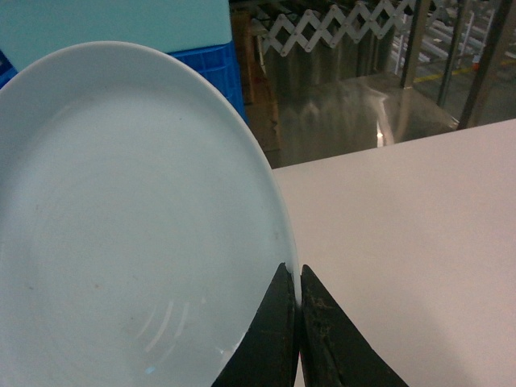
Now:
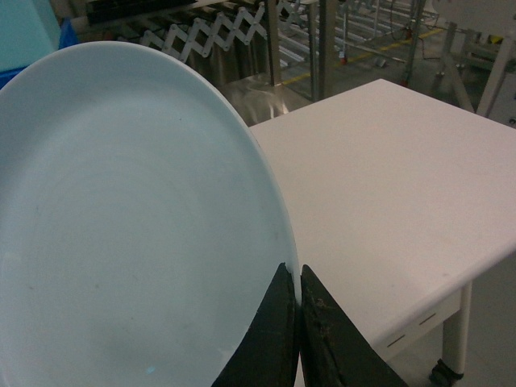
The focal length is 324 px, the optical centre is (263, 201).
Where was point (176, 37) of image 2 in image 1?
[308, 23]
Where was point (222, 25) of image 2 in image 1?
[358, 15]
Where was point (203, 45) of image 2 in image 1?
[333, 35]
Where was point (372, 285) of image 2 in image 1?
out of view
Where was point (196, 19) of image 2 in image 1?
[332, 6]
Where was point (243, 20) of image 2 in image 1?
[383, 11]
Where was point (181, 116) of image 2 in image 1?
moved
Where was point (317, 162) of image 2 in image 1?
[502, 204]
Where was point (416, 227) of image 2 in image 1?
out of view
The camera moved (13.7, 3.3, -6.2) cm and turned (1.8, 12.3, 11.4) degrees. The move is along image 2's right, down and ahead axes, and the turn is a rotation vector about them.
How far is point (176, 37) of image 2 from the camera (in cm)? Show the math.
In image 1: (308, 23)
Lens distortion: small
Without the rotation = (308, 23) rotated by (-1.8, -12.3, -11.4) degrees = (204, 37)
Parallax in x = 204 − 176 = 28 px
Pixels from centre = 204 − 263 = -59 px
Depth = (focal length × move right − pixels from centre × move ahead) / parallax = (324 × 13.7 − (-59) × (-6.2)) / 28 = (4438.8 − 365.8) / 28 = 4073 / 28 = 145.5 cm
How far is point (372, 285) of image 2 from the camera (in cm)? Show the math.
In image 1: out of view, so can't triangulate
Estimated depth ≈ 38.3 cm
